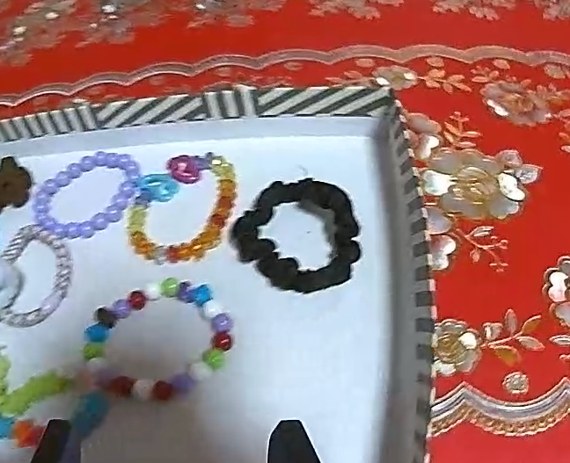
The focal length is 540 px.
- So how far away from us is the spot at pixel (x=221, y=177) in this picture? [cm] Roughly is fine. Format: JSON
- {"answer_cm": 31}
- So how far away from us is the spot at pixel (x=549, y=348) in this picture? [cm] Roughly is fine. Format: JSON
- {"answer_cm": 23}
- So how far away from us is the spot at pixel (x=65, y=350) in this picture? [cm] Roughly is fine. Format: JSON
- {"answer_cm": 25}
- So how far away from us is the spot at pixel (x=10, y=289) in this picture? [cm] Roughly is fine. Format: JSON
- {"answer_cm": 26}
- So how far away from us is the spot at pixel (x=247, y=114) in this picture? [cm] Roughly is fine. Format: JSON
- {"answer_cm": 32}
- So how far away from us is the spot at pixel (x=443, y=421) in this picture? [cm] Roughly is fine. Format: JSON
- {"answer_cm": 22}
